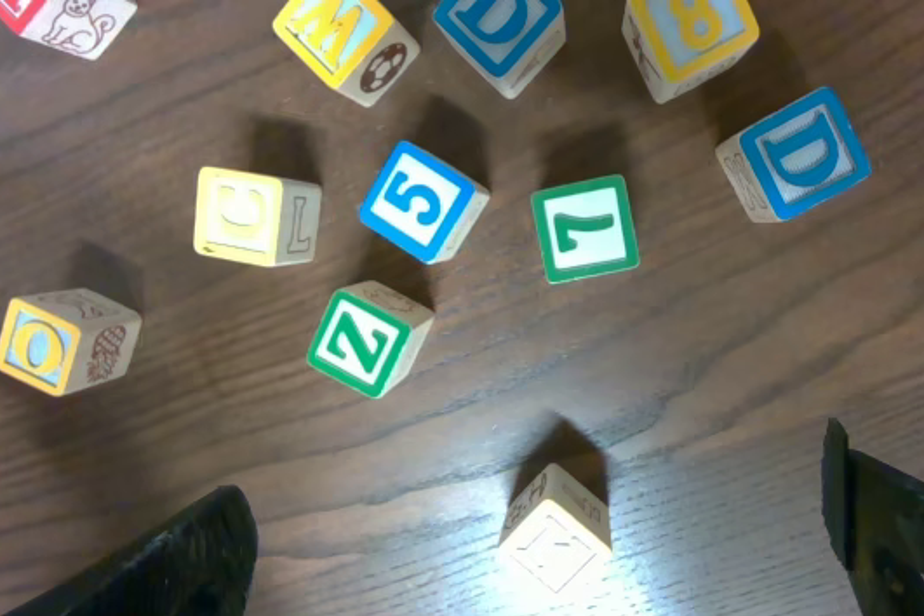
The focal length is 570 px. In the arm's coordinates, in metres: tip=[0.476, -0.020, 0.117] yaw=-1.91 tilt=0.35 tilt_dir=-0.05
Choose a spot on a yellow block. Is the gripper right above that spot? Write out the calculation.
Yellow block: at (331, 28)
Spot straight below the gripper: (556, 371)
Error right in the picture ≈ -0.071 m
Error up in the picture ≈ 0.117 m
Picture right, in the arm's axes = (cos(yaw), sin(yaw)) = (cos(-1.91), sin(-1.91)) = (-0.333, -0.943)
Picture up, in the arm's axes = (-sin(yaw), cos(yaw)) = (0.943, -0.333)
Move = error right * picture right + error up * picture up = -0.071 * (-0.333, -0.943) + 0.117 * (0.943, -0.333) = (0.134, 0.028) m
Goal = tip + move = (0.476, -0.020) + (0.134, 0.028) = (0.610, 0.008) m
Distance to move = sqrt(0.134^2 + 0.028^2) = 0.137 m
Lined up (within 0.02 m)? 0.137 >= 0.02, so no
